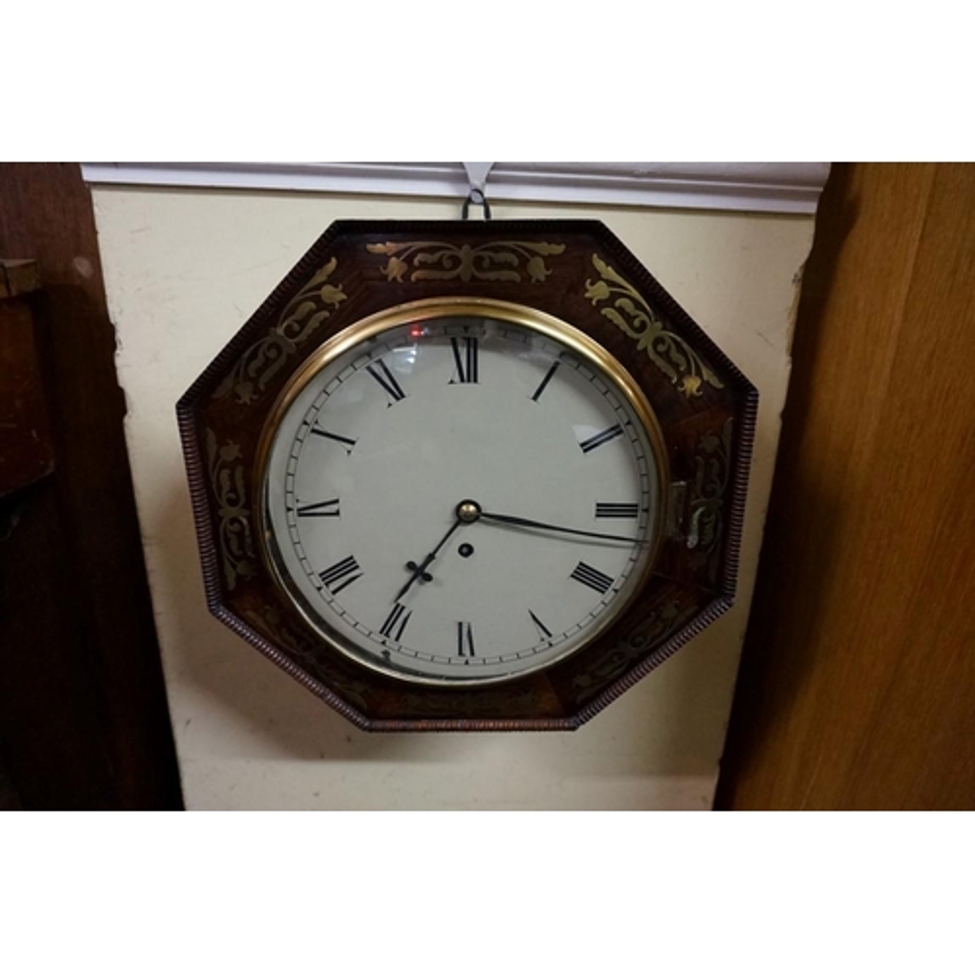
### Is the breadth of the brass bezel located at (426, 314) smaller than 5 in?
nope

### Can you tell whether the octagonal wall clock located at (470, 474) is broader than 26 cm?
yep

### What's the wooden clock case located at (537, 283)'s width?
Close to 43.8 cm.

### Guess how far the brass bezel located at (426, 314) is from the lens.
Maybe 84.1 cm.

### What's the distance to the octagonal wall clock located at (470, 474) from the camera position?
Somewhere near 90.1 cm.

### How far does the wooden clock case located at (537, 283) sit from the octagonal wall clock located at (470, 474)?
approx 16.1 cm

